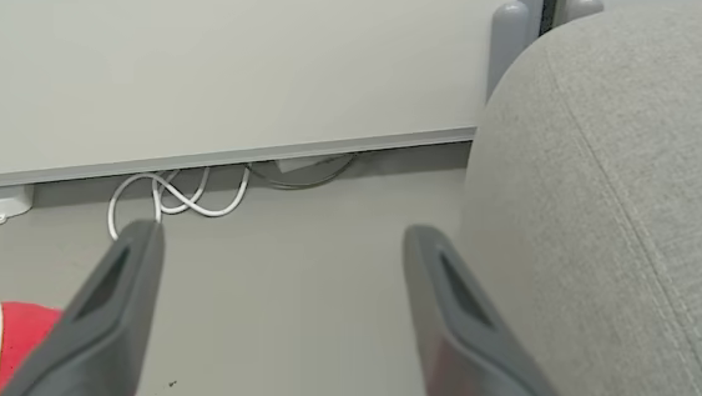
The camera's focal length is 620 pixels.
In the comparison between the point at x=39, y=69 and the point at x=188, y=186, the closer to the camera is the point at x=39, y=69.
The picture puts the point at x=196, y=194 at a depth of 0.844 metres.
The range from the camera to the point at x=89, y=114 is 0.742 metres.
